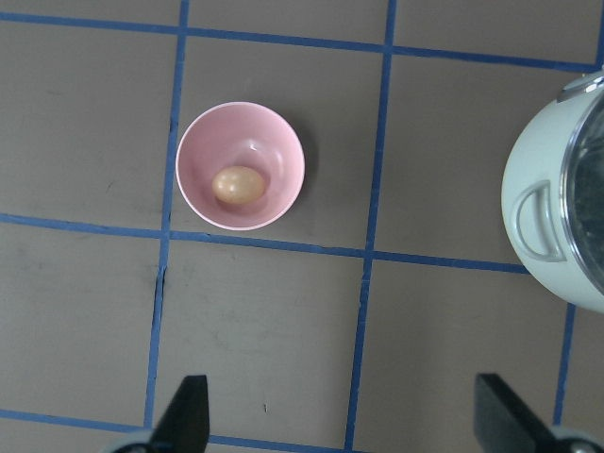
Depth of the spot at pixel (31, 43) from the viewer (mm)?
Answer:
Estimated at 513 millimeters.
Tell me the distance from the viewpoint to the spot at pixel (278, 283). [mm]
Answer:
The camera is 513 millimeters from the spot at pixel (278, 283).
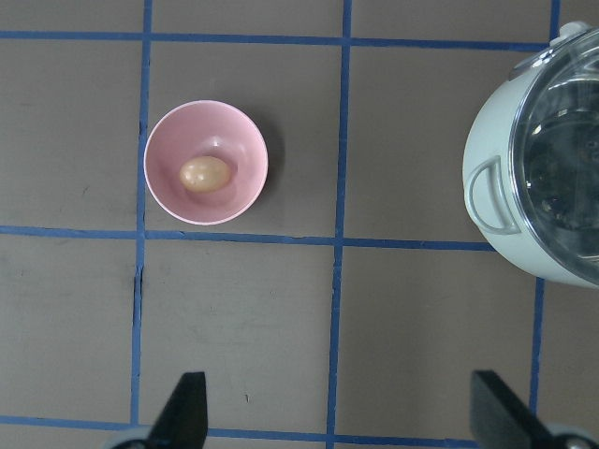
Depth of the spot at pixel (58, 188) from the viewer (mm)?
Answer:
Estimated at 526 millimeters.
Tell me the distance from the viewpoint to the spot at pixel (291, 325). [mm]
Answer:
The camera is 520 millimeters from the spot at pixel (291, 325).
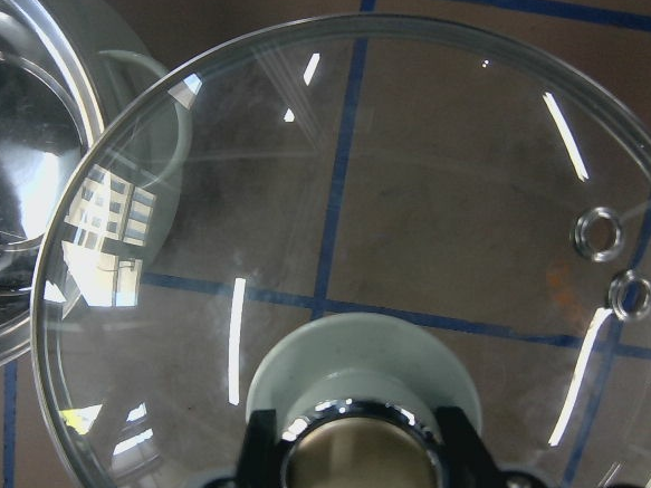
Depth of the spot at pixel (228, 426) from the viewer (mm)?
Answer:
Estimated at 249 millimeters.
Tell me the distance from the viewpoint to the spot at pixel (513, 372). [mm]
Answer:
The camera is 394 millimeters from the spot at pixel (513, 372).
